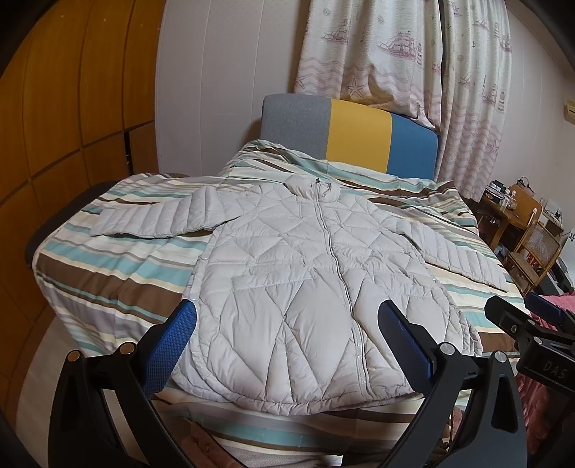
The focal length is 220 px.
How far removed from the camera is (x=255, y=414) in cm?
22.6

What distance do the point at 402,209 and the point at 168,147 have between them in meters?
1.739

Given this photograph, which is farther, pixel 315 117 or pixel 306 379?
pixel 315 117

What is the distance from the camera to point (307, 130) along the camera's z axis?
3.685ft

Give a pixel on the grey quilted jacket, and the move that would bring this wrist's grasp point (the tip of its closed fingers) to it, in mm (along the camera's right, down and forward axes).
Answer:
(309, 288), offset (34, 39, 210)

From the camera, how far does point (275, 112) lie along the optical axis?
1.095 metres

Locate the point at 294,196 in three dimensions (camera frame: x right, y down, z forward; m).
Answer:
(0.020, -0.126, 0.622)

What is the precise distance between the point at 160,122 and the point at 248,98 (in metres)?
0.770

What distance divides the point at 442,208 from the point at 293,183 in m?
0.911

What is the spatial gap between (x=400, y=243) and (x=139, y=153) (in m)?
1.715

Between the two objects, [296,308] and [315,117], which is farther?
[315,117]

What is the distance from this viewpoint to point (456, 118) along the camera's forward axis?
0.990m

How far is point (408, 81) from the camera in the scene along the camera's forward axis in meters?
0.934

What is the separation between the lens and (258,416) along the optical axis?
22.5 centimetres

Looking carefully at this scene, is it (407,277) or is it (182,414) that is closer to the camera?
(182,414)

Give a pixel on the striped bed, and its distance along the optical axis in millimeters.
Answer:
[108,274], 339 millimeters

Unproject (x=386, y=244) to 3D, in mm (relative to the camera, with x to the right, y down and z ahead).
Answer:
(238, 9, 498)

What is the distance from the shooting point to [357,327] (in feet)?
0.949

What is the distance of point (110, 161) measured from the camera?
3.325 feet
